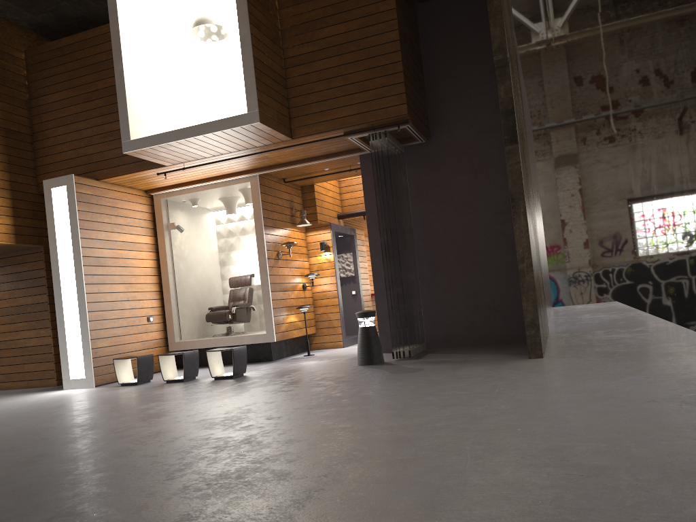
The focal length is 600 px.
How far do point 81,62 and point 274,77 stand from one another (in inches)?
139

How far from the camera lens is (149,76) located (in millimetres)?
8308

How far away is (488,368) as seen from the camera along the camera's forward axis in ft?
20.1

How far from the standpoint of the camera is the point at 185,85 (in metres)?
9.14

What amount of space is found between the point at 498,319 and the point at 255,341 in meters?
3.83

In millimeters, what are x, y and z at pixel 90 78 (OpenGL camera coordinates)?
(-3901, 3224, -9129)

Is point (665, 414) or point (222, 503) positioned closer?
point (222, 503)

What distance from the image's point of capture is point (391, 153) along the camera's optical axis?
7979 millimetres

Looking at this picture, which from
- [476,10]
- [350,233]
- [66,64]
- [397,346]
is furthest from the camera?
[350,233]

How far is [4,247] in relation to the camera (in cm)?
924

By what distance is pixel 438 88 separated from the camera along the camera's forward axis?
8779 millimetres

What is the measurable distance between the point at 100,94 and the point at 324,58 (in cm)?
364

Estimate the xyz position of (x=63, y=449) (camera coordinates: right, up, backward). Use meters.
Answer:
(-2.01, -1.12, -4.26)

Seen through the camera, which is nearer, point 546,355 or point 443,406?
point 443,406

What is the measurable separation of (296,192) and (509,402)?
24.8 ft

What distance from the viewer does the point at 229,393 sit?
20.7 ft

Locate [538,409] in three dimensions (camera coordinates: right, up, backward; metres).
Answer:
(1.23, -0.76, -3.88)

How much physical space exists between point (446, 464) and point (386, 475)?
0.99 feet

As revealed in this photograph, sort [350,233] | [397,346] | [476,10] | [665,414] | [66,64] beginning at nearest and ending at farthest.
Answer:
[665,414], [397,346], [476,10], [66,64], [350,233]

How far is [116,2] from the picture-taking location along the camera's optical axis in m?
7.81

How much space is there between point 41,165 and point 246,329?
4.51 m

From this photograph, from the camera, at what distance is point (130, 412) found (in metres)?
5.75
